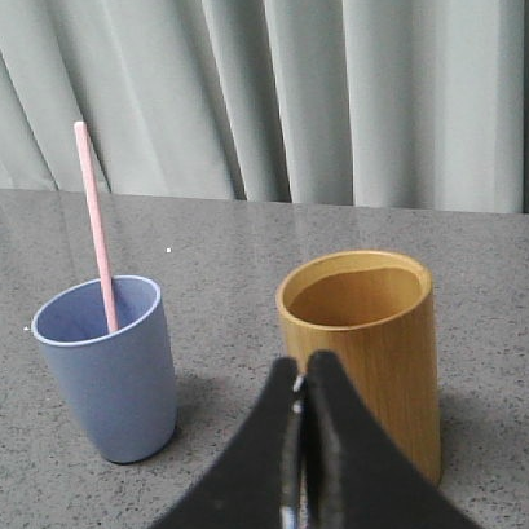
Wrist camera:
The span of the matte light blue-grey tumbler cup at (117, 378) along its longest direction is 12 centimeters.
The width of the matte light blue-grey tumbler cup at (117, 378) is 7 centimeters.
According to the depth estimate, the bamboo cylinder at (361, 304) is 37 centimeters from the camera.
